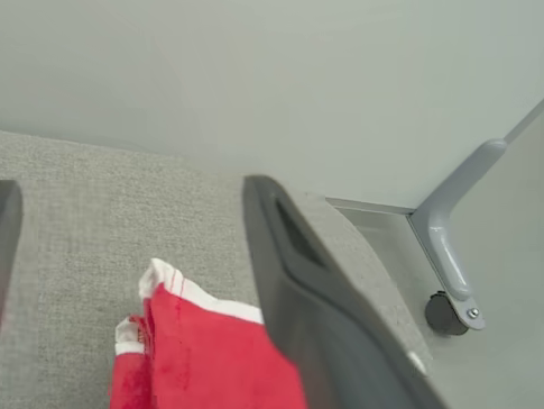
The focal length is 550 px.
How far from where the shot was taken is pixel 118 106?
25.63 inches

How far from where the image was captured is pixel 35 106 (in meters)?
0.610

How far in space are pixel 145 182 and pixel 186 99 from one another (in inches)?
13.95

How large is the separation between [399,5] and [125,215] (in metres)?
0.485

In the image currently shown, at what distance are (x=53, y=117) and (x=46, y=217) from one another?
392 millimetres

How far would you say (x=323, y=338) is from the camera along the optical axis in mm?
81

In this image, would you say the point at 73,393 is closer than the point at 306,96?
Yes

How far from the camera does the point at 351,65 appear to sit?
0.722 metres

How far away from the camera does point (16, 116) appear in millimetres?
608

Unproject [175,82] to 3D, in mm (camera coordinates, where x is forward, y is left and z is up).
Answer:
(651, 110, 144)

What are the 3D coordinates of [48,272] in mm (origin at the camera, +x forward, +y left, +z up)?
(259, 106, -35)

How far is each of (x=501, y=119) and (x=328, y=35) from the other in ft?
1.017

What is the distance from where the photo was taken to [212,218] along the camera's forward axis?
352 mm

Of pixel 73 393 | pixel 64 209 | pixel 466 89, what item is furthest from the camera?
pixel 466 89

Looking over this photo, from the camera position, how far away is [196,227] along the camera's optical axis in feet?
1.107

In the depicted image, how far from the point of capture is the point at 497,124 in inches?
34.07

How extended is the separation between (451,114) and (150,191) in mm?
609

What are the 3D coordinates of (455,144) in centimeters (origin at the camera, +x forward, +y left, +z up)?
(90.3, -25.7, 9.0)

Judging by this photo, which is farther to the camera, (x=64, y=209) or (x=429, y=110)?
(x=429, y=110)

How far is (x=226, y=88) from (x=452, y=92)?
1.031 ft

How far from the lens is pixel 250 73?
0.678 meters

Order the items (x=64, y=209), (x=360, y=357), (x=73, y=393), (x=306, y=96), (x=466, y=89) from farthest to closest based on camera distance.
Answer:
(x=466, y=89)
(x=306, y=96)
(x=64, y=209)
(x=73, y=393)
(x=360, y=357)
